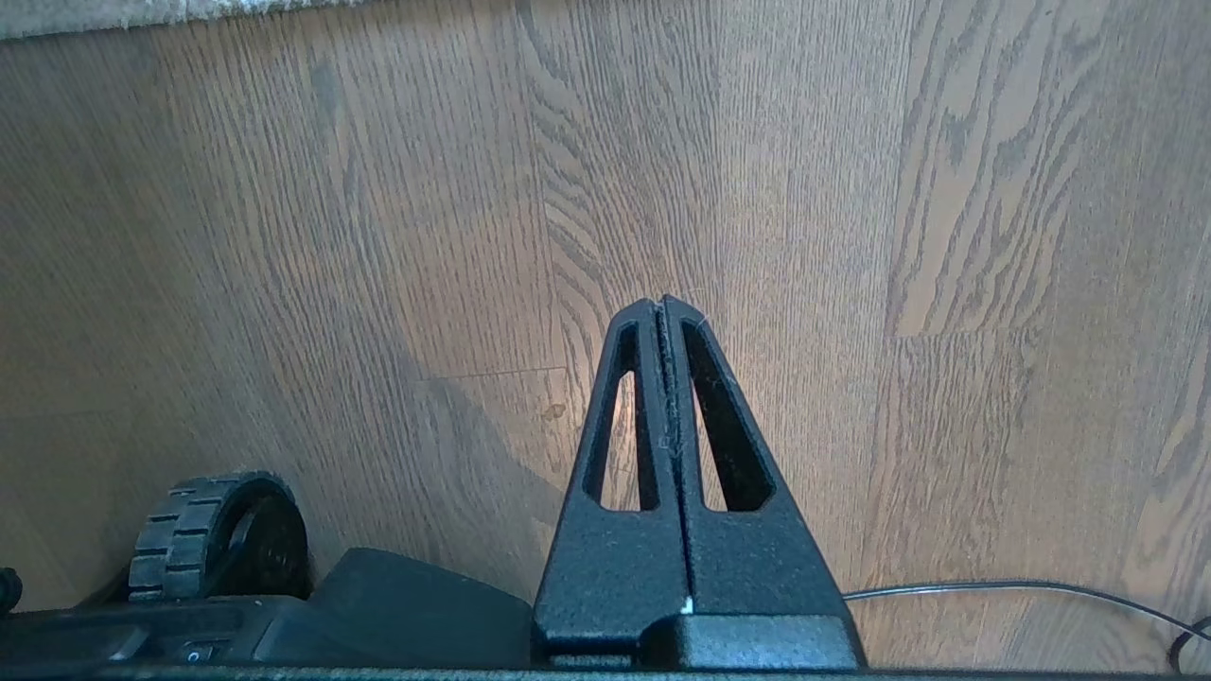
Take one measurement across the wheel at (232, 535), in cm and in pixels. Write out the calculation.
Real size ≈ 12.3 cm
Edge pixels: (138, 538), (304, 534)
Size in pixels = √((304 − 138)² + (538 − 534)²) = 166 px
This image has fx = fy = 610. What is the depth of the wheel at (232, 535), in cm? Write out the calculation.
Depth = focal length × real size ÷ size in pixels = 610 × 12.3 ÷ 166 = 45.2 cm
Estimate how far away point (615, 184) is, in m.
0.433
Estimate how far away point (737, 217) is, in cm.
44.0
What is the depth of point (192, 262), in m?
0.460
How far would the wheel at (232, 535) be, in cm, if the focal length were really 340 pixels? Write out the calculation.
Depth = focal length × real size ÷ size in pixels = 340 × 12.3 ÷ 166 = 25.2 cm
